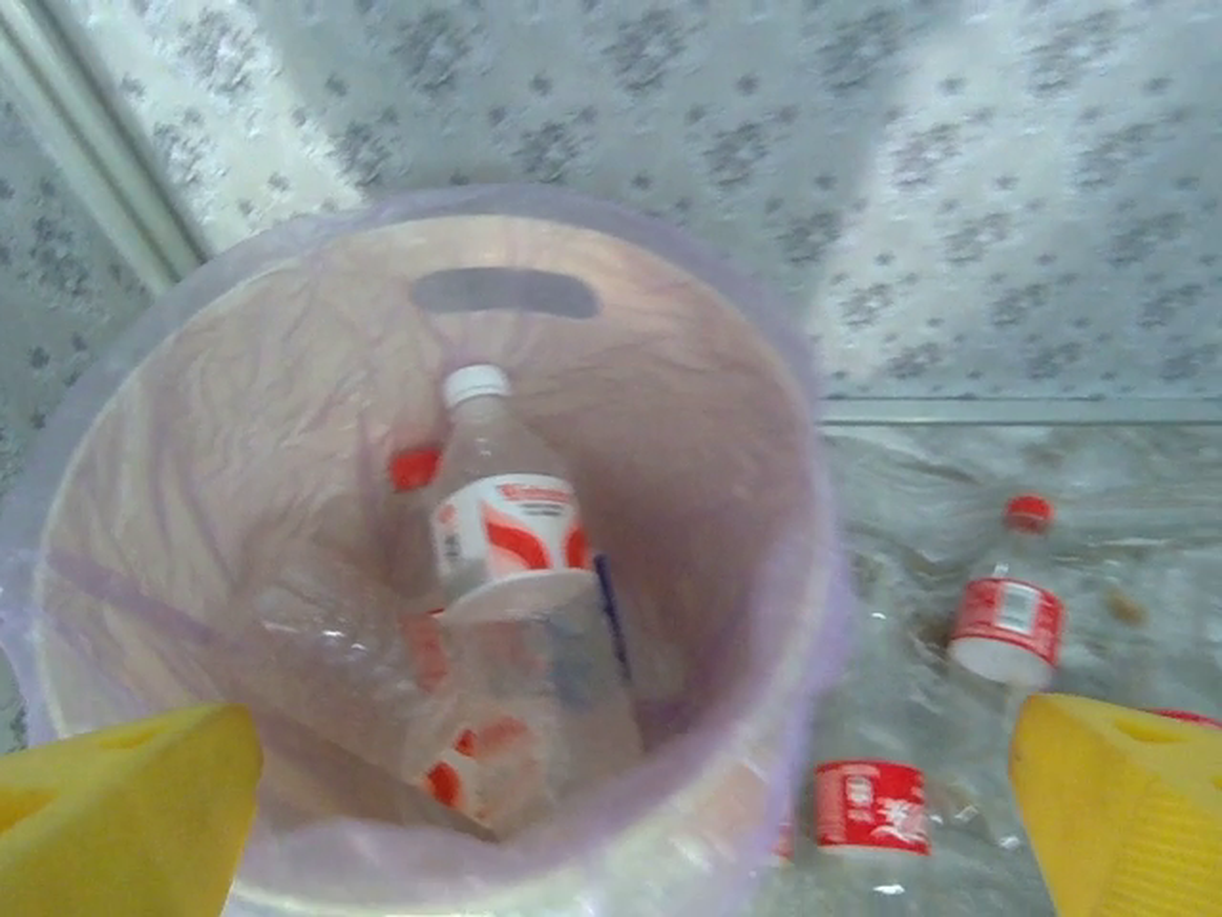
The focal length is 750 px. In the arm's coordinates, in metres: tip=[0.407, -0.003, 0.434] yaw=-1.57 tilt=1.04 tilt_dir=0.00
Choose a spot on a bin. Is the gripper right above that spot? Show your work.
Bin: at (764, 440)
Where the gripper would land: (627, 856)
Error right in the image ≈ 0.054 m
Error up in the image ≈ 0.151 m
Image right, in the arm's axes = (cos(yaw), sin(yaw)) = (cos(-1.57), sin(-1.57)) = (0.001, -1.000)
Image up, in the arm's axes = (-sin(yaw), cos(yaw)) = (1.000, 0.001)
Move = error right * image right + error up * image up = 0.054 * (0.001, -1.000) + 0.151 * (1.000, 0.001) = (0.151, -0.054) m
New position = tip + move = (0.407, -0.003) + (0.151, -0.054) = (0.558, -0.057) m
Length of the move = sqrt(0.151^2 + (-0.054)^2) = 0.160 m
Lined up (within 0.02 m)? 0.160 >= 0.02, so no
